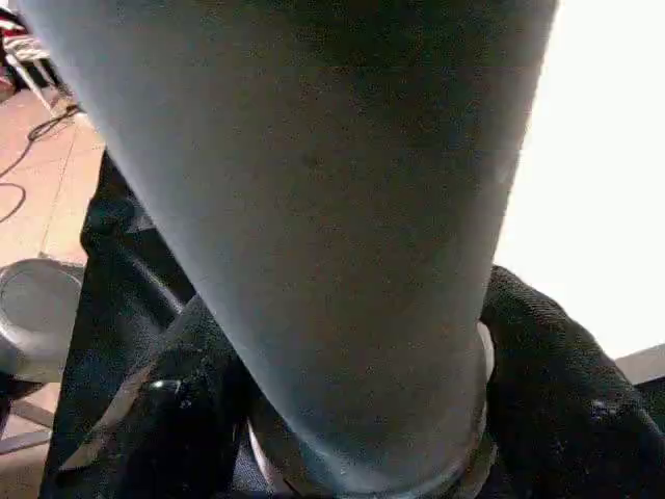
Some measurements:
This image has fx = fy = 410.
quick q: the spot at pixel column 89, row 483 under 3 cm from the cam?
nope
